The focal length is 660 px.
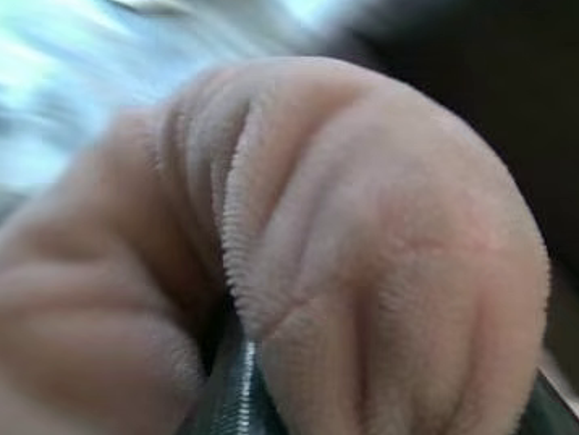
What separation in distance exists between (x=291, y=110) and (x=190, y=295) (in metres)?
0.037

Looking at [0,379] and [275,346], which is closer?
[275,346]

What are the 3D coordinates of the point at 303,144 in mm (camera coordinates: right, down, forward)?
(2, -8, 69)

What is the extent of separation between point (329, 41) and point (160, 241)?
0.529 meters

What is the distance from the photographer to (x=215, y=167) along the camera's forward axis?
3.12 inches

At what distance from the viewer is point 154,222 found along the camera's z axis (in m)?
0.095

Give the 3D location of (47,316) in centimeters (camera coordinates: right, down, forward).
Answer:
(-3.1, 1.3, 8.5)

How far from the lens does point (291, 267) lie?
0.198 feet

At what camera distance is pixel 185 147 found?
8.9 cm

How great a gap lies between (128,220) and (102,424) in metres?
0.030

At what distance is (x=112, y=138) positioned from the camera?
0.100m

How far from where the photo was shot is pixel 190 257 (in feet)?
0.312

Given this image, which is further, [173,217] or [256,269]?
[173,217]

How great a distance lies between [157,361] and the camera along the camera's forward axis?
85mm

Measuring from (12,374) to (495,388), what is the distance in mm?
58

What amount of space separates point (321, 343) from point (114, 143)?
0.184 ft

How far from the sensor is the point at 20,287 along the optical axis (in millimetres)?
86

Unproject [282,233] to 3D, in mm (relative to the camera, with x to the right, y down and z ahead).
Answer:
(-1, 2, 63)

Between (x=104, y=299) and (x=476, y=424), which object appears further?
(x=104, y=299)

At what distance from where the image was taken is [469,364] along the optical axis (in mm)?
56
